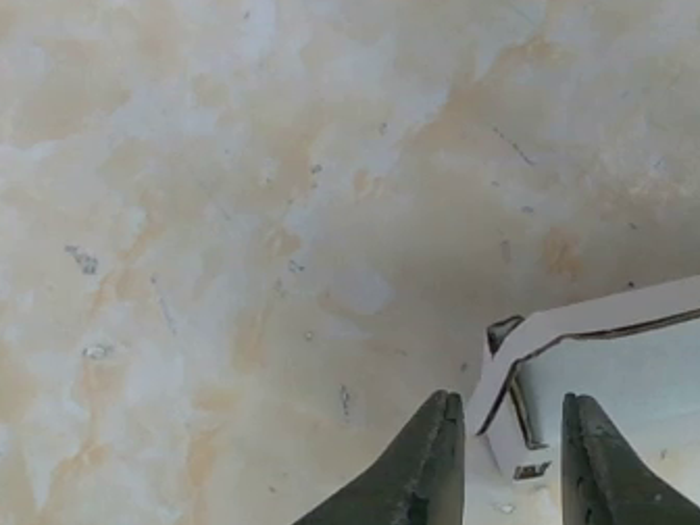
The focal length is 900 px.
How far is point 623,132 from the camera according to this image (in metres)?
0.25

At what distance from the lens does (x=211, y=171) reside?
263mm

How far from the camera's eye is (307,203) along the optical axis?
0.26 m

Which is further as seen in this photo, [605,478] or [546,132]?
[546,132]

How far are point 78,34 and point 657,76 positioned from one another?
0.17 meters

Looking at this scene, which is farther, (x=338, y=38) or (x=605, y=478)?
(x=338, y=38)

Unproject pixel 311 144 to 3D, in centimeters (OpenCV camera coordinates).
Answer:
(-1.0, -3.3, 26.2)

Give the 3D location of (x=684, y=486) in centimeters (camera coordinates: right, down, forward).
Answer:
(9.3, 6.3, 23.7)

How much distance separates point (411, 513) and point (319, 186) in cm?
16.6

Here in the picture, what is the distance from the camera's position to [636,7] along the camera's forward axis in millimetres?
259

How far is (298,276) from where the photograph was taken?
0.26 meters

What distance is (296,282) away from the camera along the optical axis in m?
0.26

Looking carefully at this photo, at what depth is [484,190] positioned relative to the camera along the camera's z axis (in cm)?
25.5

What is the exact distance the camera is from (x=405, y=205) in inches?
10.10

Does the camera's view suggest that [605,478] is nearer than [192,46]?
Yes

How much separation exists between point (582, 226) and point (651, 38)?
6.0cm

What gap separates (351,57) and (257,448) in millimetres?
113

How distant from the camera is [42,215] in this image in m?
0.27

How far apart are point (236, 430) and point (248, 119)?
87 millimetres

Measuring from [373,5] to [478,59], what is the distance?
0.111 ft

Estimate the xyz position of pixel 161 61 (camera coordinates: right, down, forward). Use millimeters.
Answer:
(-51, -56, 269)
